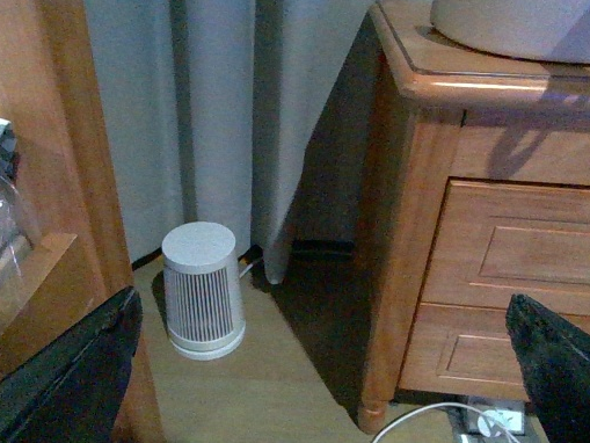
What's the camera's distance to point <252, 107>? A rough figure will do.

72cm

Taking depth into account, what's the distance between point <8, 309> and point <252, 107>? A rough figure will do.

52cm

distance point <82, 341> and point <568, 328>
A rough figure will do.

9cm

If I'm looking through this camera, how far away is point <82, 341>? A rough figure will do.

8cm

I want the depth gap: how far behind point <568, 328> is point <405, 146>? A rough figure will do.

33cm

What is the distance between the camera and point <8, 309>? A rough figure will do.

26cm

